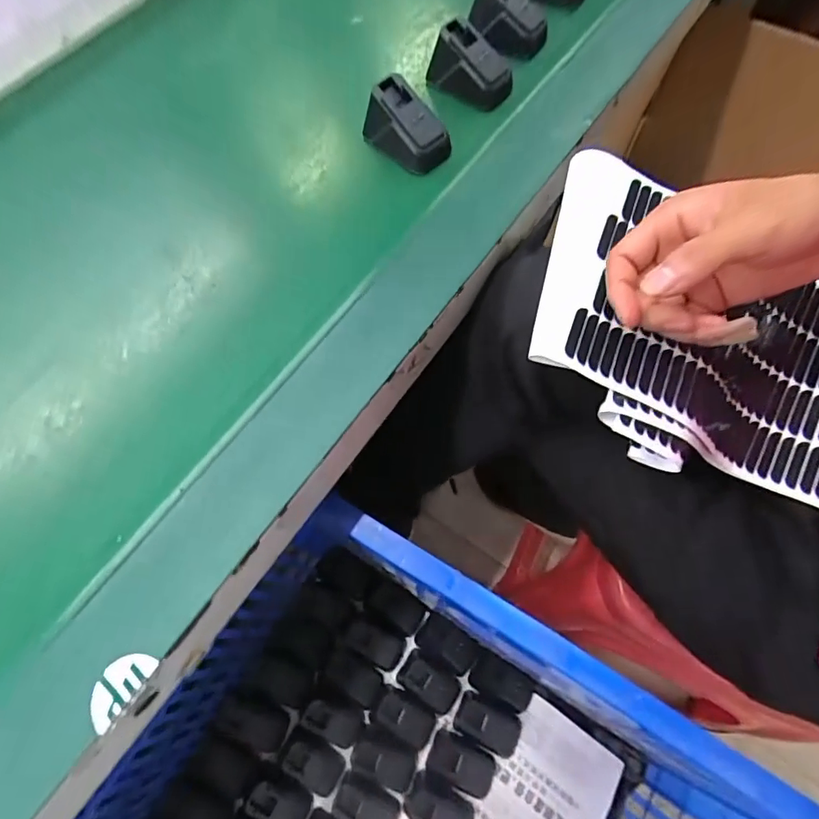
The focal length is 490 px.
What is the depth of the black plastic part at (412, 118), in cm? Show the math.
Edges: (372, 88), (440, 164)
Physical size ≈ 8.0 cm
Size in the image = sqrt((440 - 372)^2 + (164 - 88)^2) = 102 px
Depth = focal length * physical size / size in the image = 490 * 8.0 / 102 = 38.4 cm
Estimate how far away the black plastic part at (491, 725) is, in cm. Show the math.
Edges: (457, 710), (517, 743)
Physical size ≈ 7.4 cm
Size in the image = sqrt((517 - 457)^2 + (743 - 710)^2) = 68 px
Depth = focal length * physical size / size in the image = 490 * 7.4 / 68 = 53.3 cm
